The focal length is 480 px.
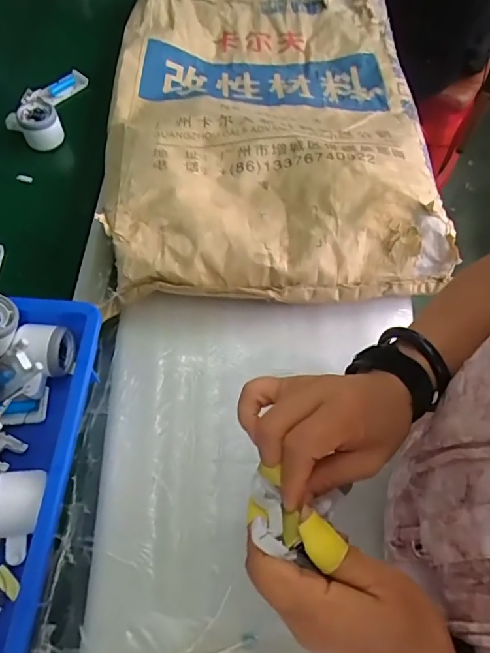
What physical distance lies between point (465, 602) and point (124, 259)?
45.8 centimetres

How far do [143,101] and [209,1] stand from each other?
30.9 cm

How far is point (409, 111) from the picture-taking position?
31.15 inches

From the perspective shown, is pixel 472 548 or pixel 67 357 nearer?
pixel 472 548

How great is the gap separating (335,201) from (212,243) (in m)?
0.160

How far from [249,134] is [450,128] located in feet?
2.944

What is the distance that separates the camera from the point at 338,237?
0.585 m

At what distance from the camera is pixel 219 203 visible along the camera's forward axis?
24.19 inches

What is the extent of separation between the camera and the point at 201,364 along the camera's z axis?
1.903ft

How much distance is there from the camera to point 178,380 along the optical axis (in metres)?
0.572

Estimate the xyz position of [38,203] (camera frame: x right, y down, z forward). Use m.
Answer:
(-0.304, -0.183, 0.707)

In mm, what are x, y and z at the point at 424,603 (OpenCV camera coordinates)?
(94, 144, 256)

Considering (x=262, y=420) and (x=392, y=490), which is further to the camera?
(x=392, y=490)

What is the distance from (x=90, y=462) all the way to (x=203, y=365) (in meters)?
0.164

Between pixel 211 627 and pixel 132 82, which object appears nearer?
pixel 211 627

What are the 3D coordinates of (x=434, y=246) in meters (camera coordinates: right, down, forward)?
(0.235, -0.099, 0.595)

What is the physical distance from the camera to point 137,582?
480mm

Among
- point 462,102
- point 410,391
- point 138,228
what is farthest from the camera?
point 462,102

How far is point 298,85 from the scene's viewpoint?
2.704 ft

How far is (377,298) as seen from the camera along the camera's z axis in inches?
24.09

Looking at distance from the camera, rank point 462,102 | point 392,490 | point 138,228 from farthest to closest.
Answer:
point 462,102, point 138,228, point 392,490

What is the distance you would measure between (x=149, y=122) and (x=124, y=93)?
114 millimetres

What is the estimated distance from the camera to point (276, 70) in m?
0.848
